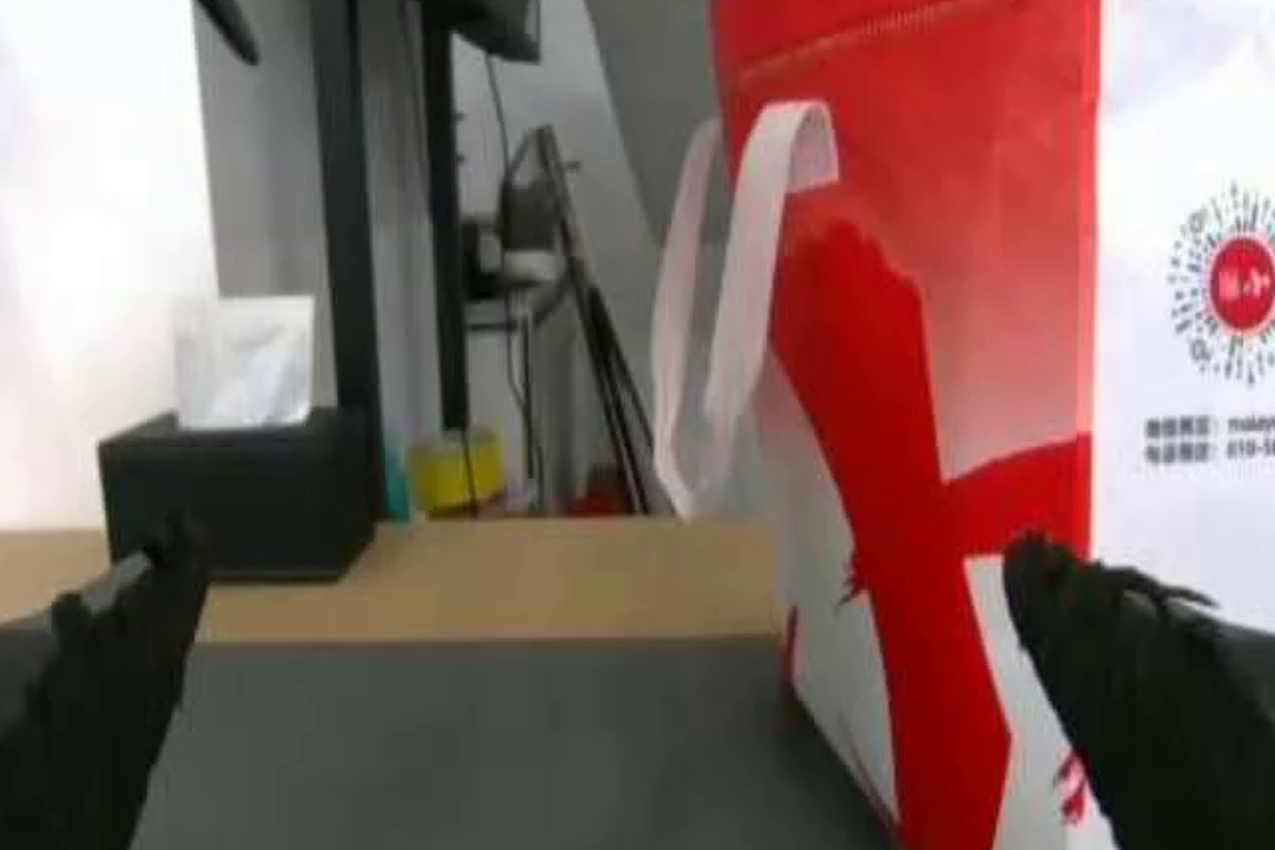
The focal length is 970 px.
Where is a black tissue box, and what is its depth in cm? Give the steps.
Location: (286, 501)
Endpoints: (106, 502), (379, 492)
Span in the image = sqrt((379 - 106)**2 + (502 - 492)**2) = 273 px
Real span ~ 22.9 cm
Distance from the camera = focal length * real span / span in the image = 970 * 22.9 / 273 = 81.4 cm
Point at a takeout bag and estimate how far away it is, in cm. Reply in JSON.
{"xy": [1101, 134], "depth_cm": 28.9}
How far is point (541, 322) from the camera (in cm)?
225.0
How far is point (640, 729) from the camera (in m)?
0.54
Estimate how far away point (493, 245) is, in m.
2.26
